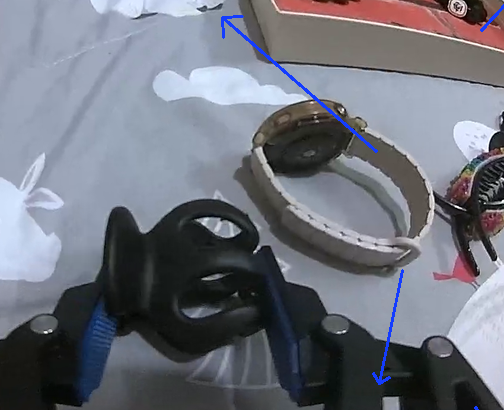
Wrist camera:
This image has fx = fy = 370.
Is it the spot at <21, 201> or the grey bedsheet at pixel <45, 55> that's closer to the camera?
spot at <21, 201>
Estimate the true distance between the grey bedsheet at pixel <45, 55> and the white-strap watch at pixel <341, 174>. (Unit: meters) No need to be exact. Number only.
0.19
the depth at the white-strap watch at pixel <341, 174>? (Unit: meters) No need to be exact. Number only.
0.17
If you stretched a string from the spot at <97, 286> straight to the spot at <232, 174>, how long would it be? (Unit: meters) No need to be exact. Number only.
0.08
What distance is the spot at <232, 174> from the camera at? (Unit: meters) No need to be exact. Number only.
0.16
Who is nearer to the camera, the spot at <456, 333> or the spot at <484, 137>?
spot at <456, 333>
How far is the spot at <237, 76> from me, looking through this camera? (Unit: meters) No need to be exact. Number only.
0.20
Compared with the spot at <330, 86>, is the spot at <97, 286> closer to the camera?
Yes
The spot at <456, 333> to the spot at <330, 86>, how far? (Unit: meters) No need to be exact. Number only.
0.15
